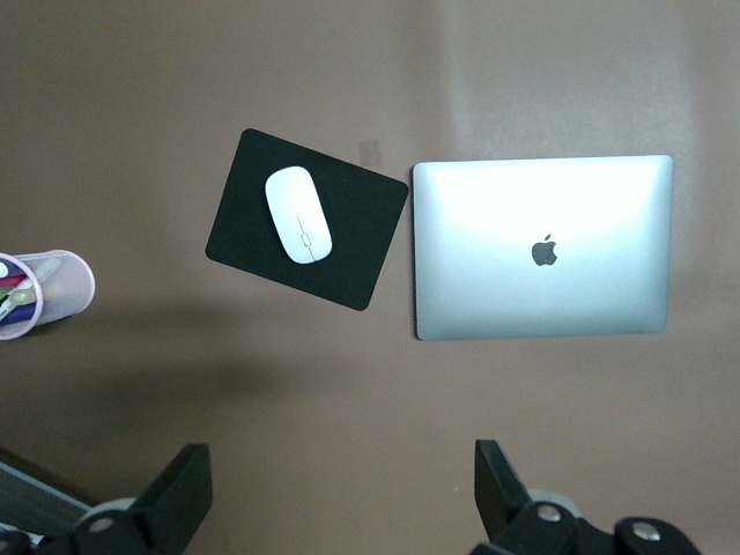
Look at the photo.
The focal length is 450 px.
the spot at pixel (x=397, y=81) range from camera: 51cm
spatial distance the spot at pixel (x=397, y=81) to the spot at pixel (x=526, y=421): 44cm
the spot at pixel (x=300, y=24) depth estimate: 50cm
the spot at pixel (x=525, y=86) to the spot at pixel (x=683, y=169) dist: 21cm
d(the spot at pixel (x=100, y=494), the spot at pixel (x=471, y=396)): 49cm
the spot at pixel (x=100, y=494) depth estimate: 57cm
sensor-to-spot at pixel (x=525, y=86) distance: 51cm
